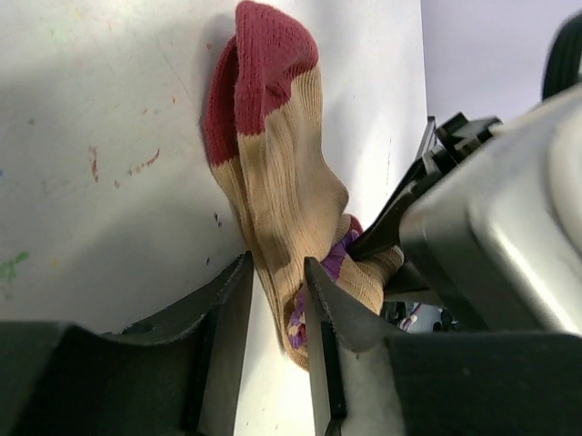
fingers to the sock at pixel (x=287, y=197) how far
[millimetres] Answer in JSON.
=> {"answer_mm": 28}
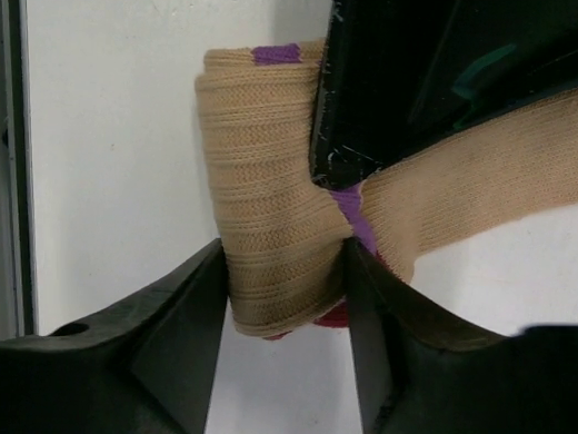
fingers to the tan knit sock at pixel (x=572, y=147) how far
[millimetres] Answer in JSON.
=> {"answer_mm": 105}
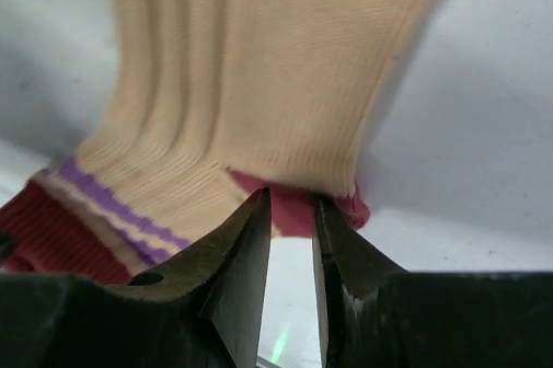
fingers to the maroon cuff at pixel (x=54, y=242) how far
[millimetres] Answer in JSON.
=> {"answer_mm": 128}
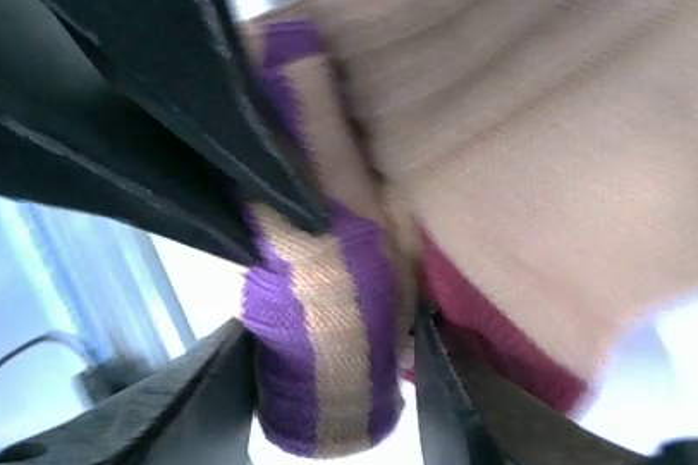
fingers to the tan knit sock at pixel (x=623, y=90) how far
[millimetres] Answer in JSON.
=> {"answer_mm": 78}
